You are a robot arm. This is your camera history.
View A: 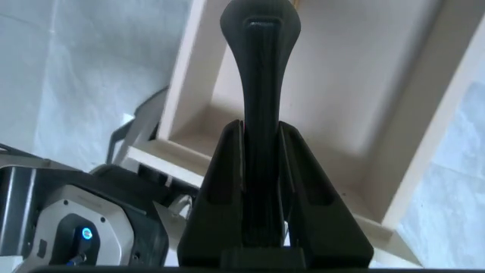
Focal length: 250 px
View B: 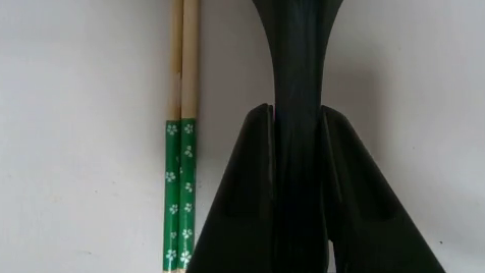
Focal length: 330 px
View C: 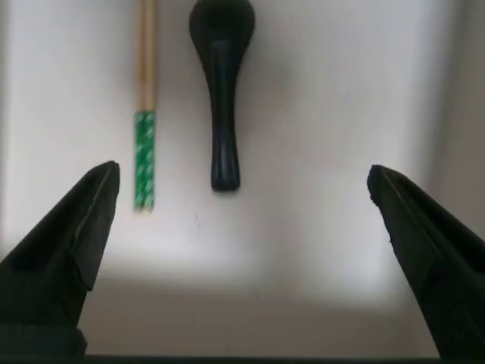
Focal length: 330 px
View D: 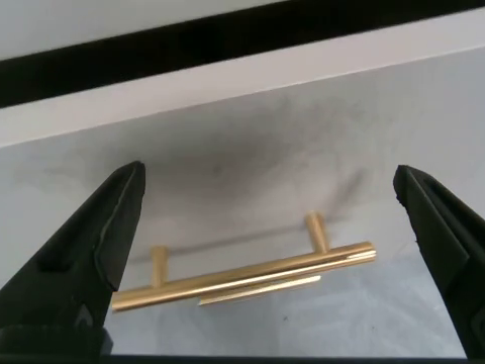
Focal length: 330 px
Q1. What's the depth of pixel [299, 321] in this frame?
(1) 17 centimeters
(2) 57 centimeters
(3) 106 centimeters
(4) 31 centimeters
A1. 2

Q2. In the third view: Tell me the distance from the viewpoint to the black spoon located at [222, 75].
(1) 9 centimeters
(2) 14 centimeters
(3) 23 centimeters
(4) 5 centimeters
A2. 3

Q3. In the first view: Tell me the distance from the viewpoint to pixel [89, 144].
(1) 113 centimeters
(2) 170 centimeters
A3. 1

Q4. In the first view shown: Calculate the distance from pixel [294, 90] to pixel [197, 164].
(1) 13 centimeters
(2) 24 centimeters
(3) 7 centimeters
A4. 2

